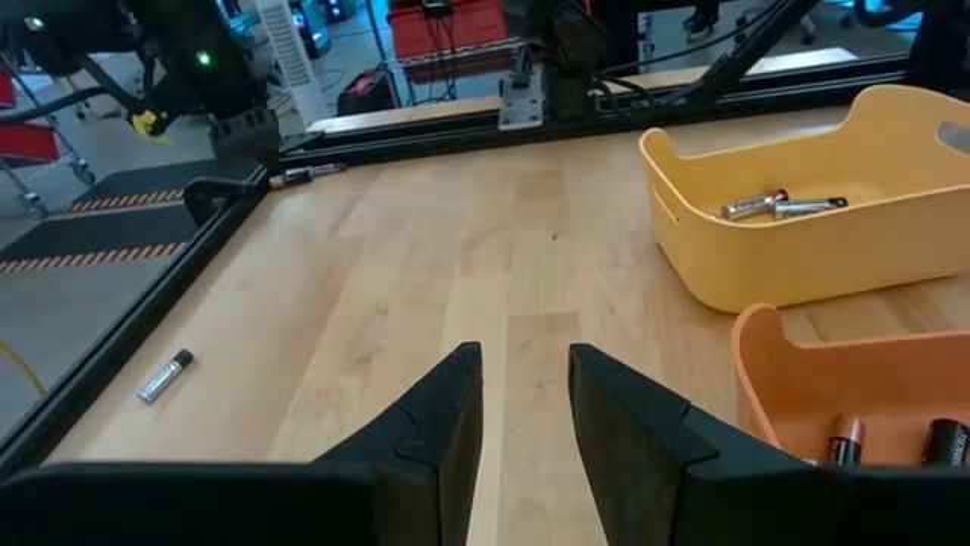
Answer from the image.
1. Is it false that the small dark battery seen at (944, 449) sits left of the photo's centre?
yes
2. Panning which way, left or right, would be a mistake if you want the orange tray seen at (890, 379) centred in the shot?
left
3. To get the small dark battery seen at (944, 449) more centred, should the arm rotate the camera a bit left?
no
